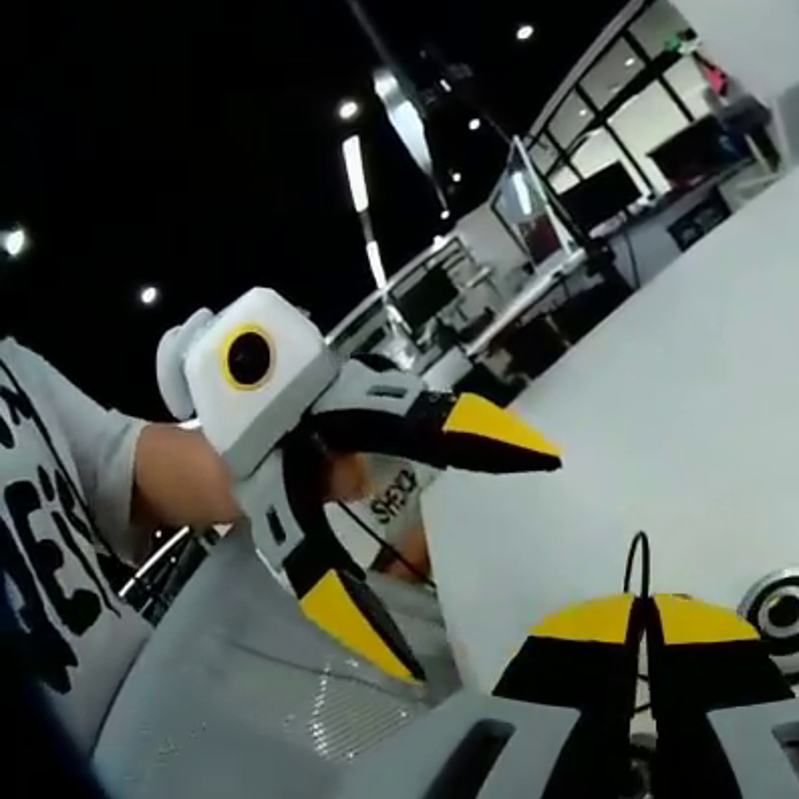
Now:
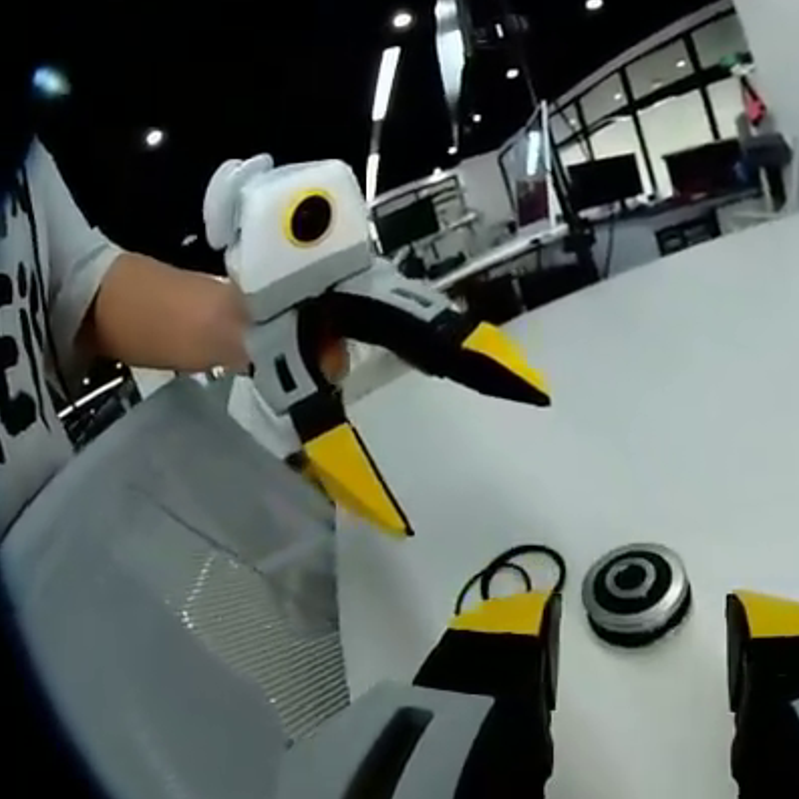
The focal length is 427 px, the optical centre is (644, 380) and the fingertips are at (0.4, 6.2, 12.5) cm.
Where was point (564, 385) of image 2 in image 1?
[607, 419]
